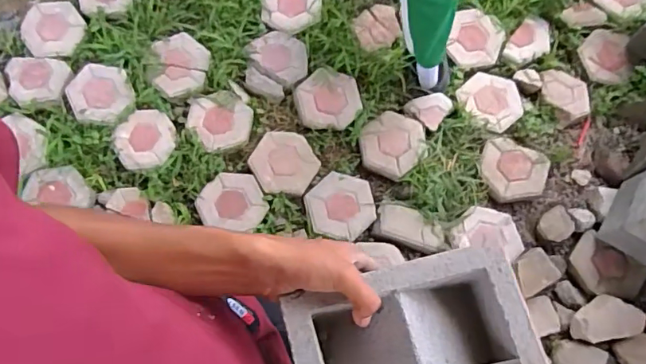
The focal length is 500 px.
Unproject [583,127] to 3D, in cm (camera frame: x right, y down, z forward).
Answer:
(83.9, -17.0, 172.3)

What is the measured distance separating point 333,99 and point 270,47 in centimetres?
28.2

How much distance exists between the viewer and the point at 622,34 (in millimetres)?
1839

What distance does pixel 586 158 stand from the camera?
5.546 feet

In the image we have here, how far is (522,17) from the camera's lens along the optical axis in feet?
5.973

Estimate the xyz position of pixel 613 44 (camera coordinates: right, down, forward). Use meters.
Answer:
(0.974, -0.455, 1.831)

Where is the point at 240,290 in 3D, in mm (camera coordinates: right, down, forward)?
(-73, 96, 425)

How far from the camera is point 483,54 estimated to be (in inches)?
69.12

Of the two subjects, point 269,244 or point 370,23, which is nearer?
point 269,244

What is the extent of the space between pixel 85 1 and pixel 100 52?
0.194 m

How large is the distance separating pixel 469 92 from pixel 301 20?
1.970ft

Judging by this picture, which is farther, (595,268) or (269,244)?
(595,268)

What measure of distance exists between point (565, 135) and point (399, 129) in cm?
55.2

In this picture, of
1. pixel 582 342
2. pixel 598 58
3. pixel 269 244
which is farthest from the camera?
pixel 598 58

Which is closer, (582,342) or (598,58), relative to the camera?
(582,342)

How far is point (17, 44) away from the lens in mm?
1562

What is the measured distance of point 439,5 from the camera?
1.390m

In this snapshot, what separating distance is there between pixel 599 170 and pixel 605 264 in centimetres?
30.4

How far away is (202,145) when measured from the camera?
1534 mm

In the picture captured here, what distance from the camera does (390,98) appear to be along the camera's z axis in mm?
1682

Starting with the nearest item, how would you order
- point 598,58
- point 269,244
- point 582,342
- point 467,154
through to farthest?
point 269,244, point 582,342, point 467,154, point 598,58

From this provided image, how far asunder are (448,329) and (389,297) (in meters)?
0.065

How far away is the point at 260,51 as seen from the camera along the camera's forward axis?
165.4cm
